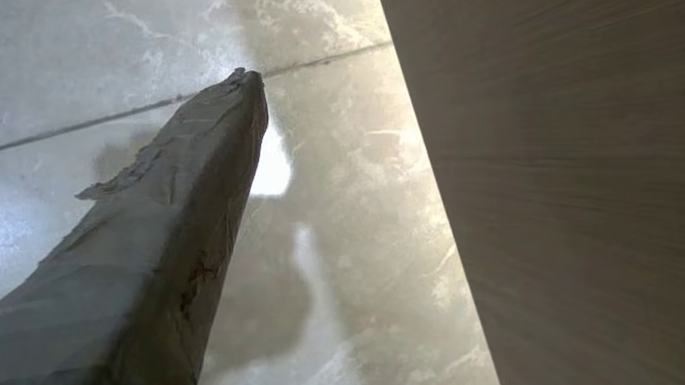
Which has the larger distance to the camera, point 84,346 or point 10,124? point 10,124
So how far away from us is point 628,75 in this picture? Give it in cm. 17.0 centimetres
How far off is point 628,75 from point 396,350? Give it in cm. 48.4 centimetres
